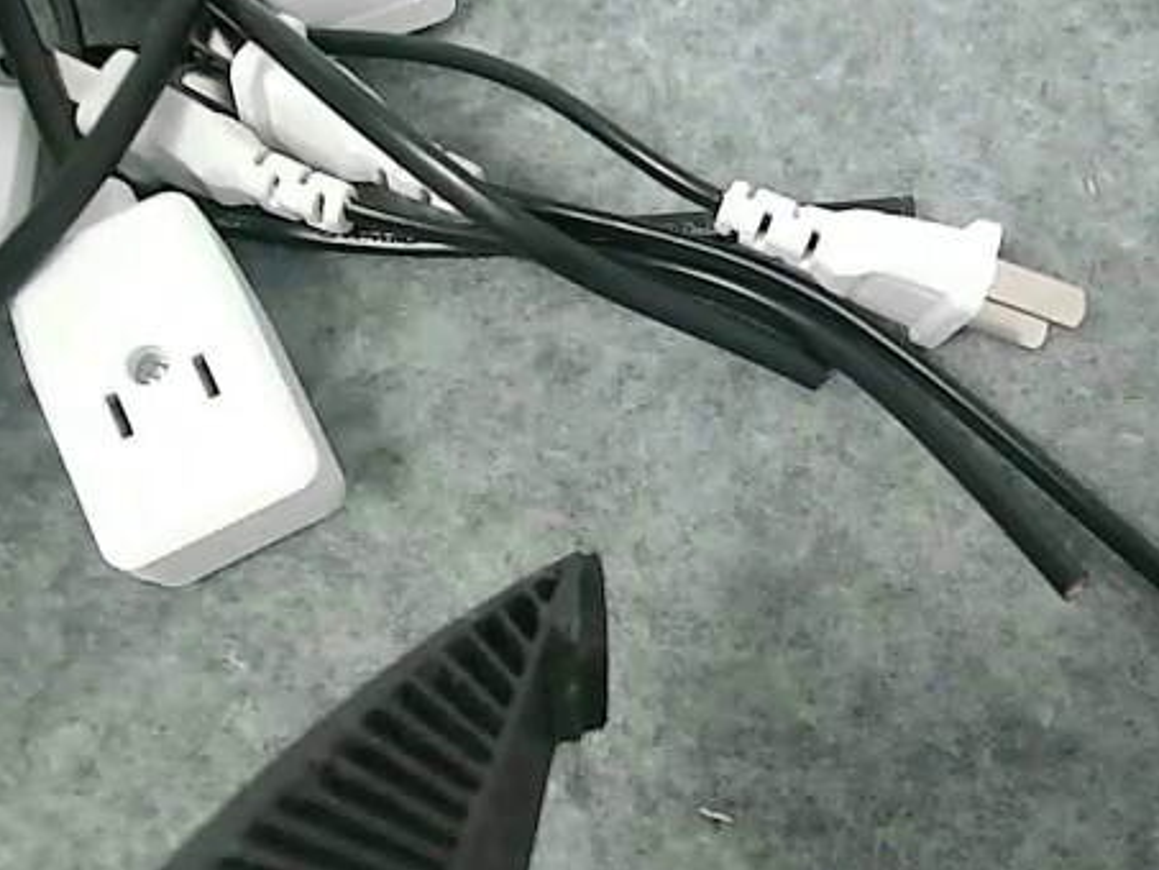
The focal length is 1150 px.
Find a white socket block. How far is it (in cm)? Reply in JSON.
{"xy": [172, 392], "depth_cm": 15.3}
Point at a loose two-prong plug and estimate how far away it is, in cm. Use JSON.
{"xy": [906, 269], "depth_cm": 16.6}
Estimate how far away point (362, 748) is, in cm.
9.1
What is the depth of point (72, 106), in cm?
17.5
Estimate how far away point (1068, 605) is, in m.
0.164
